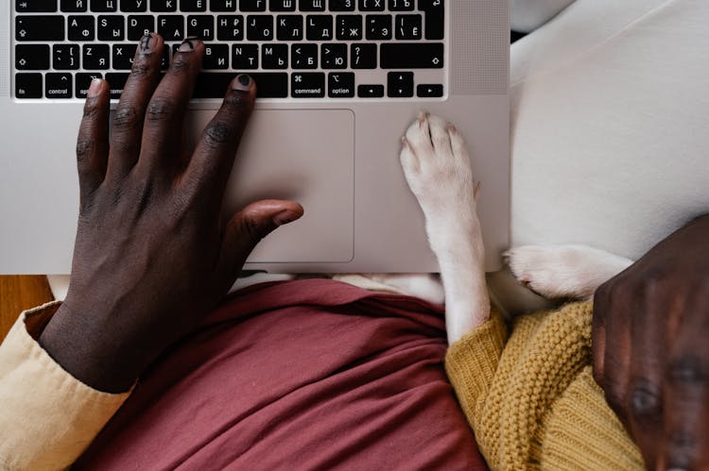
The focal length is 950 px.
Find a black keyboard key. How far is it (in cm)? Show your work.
Position in the image: (225, 78)
Edges: (195, 86), (287, 83)
Apparent size = √((287 − 195)² + (86 − 83)²) = 92 px
Real size ≈ 6.1 cm
Depth = focal length × real size ÷ apparent size = 950 × 6.1 ÷ 92 = 63.0 cm
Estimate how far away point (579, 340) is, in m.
0.63
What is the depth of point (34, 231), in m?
0.64
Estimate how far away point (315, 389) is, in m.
0.65
